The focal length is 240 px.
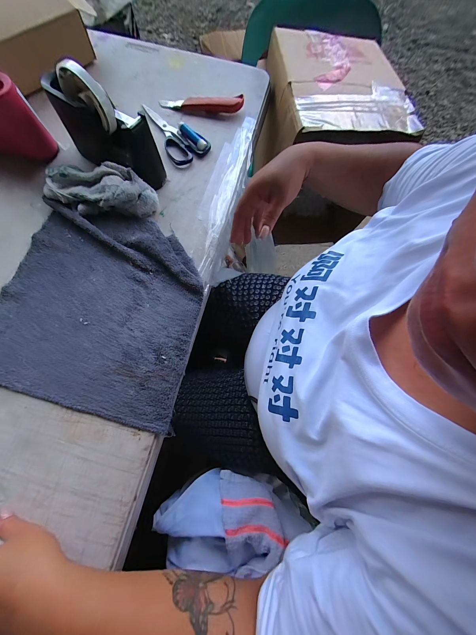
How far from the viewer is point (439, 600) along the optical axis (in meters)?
0.12

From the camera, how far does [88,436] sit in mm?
301

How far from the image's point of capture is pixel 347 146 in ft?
1.10

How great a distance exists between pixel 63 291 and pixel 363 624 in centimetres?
45.9

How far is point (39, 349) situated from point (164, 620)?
0.33 m

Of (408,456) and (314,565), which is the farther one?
(314,565)

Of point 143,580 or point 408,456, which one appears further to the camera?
point 143,580

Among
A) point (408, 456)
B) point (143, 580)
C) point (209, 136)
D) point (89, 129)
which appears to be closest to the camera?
point (408, 456)

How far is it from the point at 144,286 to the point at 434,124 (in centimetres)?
229.7

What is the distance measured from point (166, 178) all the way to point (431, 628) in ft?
1.84

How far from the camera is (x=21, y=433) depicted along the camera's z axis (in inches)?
11.81

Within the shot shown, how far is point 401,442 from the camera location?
157mm

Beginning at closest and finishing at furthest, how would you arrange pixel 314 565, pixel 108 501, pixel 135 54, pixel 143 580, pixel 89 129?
1. pixel 314 565
2. pixel 143 580
3. pixel 108 501
4. pixel 89 129
5. pixel 135 54

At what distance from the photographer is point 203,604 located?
21.9 centimetres

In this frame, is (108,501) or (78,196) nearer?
(108,501)

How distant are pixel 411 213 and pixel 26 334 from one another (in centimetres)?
49.2

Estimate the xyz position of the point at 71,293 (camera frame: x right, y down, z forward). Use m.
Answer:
(-0.248, -0.036, 0.357)

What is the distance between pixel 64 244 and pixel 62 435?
0.921ft

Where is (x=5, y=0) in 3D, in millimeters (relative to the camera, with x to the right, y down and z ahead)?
(-455, -621, 468)

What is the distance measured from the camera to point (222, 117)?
47.9 cm

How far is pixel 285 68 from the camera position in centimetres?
51.9

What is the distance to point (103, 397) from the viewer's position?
312mm

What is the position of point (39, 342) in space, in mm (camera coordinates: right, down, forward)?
(-275, 35, 331)
